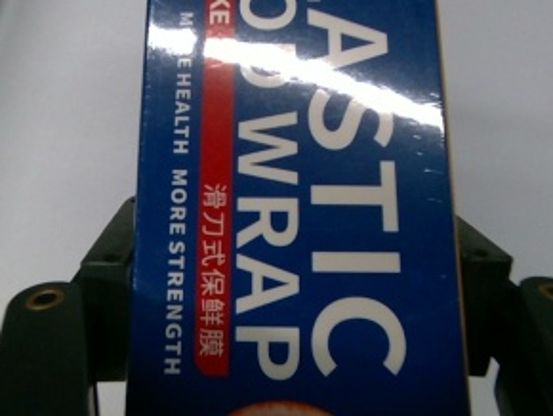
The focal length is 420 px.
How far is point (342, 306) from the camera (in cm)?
6.6
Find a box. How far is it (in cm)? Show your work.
Position in the image: (296, 304)
Opposite edges: (140, 187), (450, 187)
Span in the image = 450 − 140 = 310 px
Real span ≈ 5.2 cm
Distance = focal length × real span ÷ span in the image = 420 × 5.2 ÷ 310 = 7.0 cm
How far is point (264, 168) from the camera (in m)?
0.070
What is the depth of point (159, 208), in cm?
6.9
